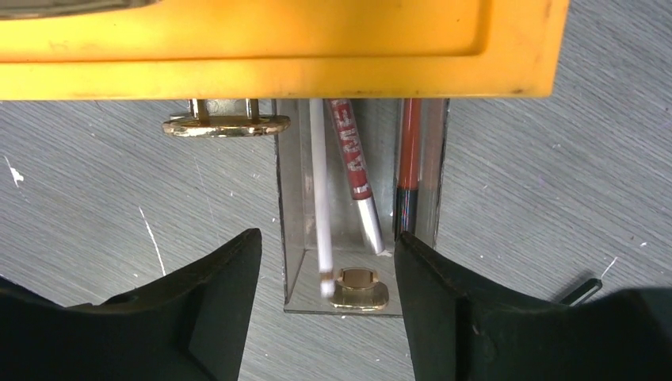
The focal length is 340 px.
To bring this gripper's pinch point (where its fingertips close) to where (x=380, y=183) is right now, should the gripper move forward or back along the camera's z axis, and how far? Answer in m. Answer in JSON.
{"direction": "forward", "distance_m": 0.080}

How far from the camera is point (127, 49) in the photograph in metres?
0.072

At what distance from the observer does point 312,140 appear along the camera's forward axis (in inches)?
8.63

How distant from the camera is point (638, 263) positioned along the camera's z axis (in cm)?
23.0

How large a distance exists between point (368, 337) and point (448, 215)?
11.8 cm

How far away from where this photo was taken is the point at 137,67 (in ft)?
0.240

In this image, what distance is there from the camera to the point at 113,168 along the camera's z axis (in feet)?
0.801

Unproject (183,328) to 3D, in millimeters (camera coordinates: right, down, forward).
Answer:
(-32, 29, 73)

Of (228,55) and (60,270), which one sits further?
(60,270)

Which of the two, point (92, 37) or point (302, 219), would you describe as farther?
point (302, 219)

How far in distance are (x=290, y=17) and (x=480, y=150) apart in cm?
18.1

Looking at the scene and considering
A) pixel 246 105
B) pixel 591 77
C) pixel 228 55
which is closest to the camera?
pixel 228 55

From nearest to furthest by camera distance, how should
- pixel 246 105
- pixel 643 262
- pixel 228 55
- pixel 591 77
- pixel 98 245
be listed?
pixel 228 55 < pixel 246 105 < pixel 591 77 < pixel 643 262 < pixel 98 245

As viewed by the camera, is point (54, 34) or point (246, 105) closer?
point (54, 34)

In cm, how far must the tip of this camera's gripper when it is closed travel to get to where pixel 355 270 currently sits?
7.6

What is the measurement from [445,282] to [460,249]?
16.5cm

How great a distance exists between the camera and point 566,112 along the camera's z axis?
0.203 m

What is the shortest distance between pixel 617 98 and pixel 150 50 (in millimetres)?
243

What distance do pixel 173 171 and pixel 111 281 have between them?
11.7cm

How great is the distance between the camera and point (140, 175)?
9.61 inches

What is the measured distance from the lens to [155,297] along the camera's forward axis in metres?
0.074

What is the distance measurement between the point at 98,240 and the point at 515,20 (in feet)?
1.000

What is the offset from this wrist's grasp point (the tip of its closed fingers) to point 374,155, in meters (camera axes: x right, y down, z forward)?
(0.031, -0.043, 0.074)

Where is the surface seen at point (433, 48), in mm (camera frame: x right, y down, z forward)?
(19, -28, 66)

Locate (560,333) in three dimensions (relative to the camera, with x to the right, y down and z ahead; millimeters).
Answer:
(31, 19, 46)

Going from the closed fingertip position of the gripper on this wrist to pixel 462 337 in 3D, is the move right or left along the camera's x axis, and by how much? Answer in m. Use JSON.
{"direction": "right", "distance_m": 0.031}

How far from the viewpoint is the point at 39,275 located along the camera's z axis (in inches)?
11.16
